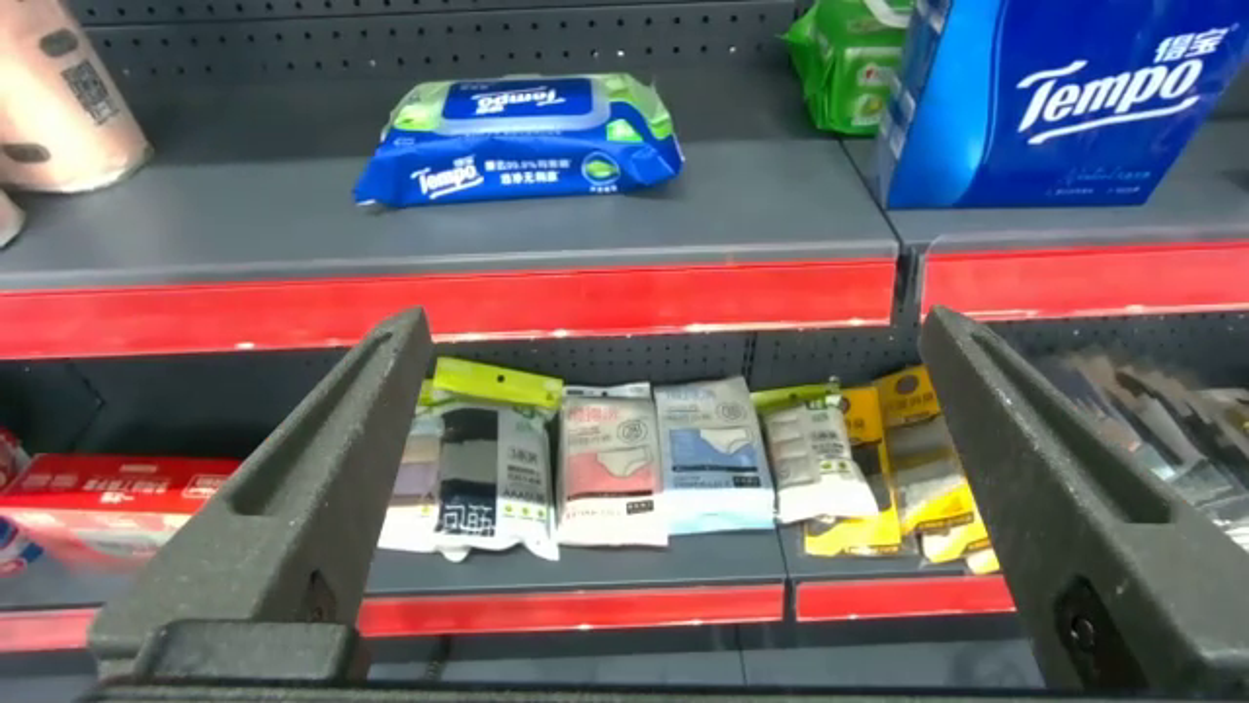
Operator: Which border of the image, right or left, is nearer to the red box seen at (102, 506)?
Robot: Left.
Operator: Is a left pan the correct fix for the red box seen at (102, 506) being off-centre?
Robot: Yes.
